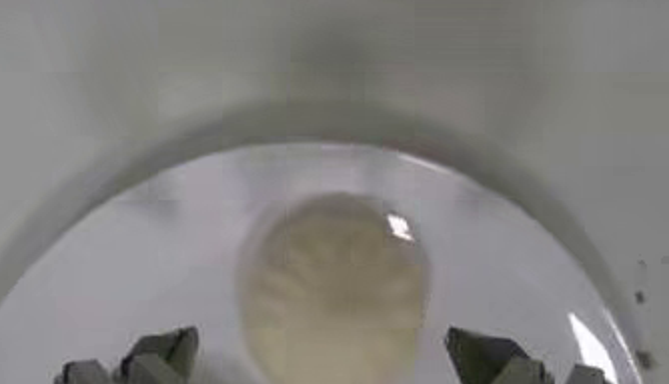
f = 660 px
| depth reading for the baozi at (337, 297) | 28.6 centimeters. |
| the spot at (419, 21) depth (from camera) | 31.0 centimeters. |
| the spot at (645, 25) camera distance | 33.0 centimeters. |
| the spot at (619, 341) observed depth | 29.9 centimeters. |
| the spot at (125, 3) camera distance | 28.9 centimeters. |
